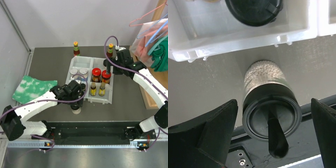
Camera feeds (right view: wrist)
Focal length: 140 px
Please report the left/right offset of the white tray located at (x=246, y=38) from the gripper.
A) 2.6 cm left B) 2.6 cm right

A

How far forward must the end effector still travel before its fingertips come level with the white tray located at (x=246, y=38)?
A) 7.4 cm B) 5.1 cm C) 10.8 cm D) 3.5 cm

D

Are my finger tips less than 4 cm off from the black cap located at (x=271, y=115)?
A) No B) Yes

B

